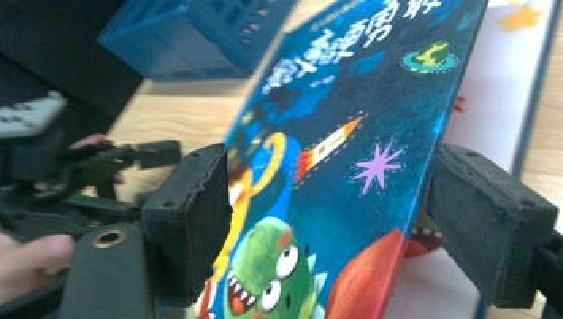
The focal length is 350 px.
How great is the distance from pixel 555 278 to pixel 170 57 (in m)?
0.402

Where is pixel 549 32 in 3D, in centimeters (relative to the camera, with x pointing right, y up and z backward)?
(13.6, 6.5, -16.5)

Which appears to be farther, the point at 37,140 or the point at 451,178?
the point at 37,140

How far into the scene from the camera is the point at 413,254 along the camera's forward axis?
0.155 metres

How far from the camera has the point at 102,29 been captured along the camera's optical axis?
3.670 feet

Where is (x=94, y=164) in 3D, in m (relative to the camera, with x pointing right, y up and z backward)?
(-0.154, -0.004, -0.292)

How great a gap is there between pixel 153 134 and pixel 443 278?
370 mm

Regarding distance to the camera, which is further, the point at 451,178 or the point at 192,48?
the point at 192,48

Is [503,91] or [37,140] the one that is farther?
[37,140]

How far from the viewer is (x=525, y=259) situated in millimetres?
65

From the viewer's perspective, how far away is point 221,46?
1.041 ft

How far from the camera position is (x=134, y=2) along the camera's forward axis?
476mm

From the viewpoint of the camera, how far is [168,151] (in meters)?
0.322

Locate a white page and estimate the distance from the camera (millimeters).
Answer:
(505,86), 167 millimeters

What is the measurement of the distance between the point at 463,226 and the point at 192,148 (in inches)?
11.59

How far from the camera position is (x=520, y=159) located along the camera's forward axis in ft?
0.477

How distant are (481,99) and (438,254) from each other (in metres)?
0.084

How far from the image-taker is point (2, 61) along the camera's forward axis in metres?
0.987
